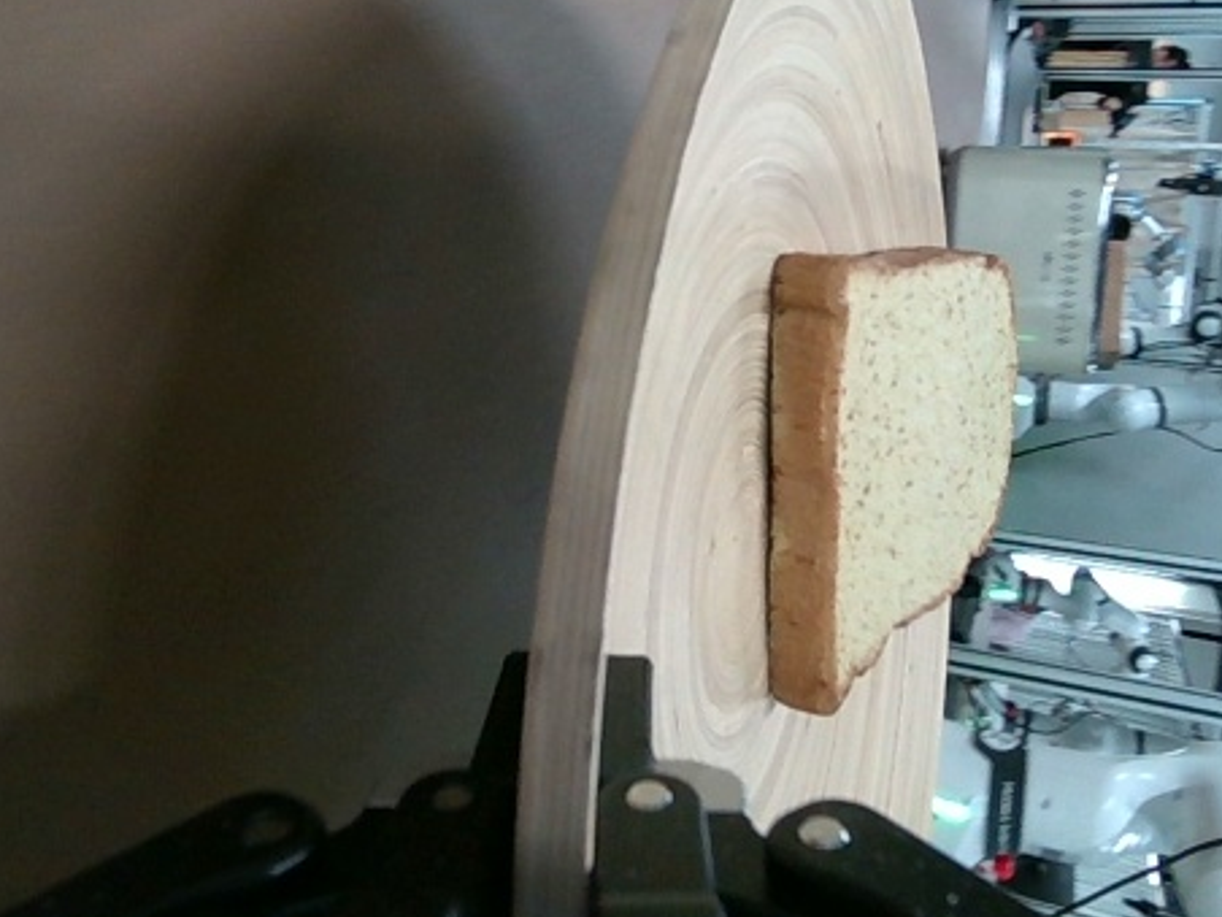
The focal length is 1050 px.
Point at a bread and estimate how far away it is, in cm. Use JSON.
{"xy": [893, 347], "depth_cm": 25.8}
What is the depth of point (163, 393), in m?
0.16
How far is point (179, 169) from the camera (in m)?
0.16
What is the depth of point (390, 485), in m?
0.22
